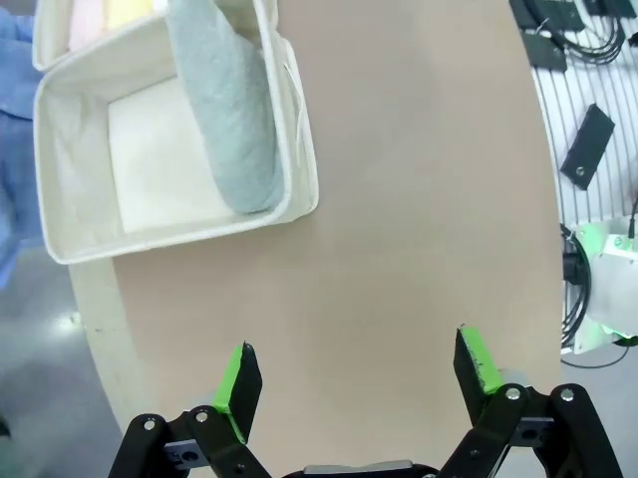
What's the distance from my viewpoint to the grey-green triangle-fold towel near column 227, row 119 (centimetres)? 30.8 cm
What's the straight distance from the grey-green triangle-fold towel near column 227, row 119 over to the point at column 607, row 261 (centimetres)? 60.3 cm
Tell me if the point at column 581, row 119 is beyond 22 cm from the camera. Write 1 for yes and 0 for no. 1
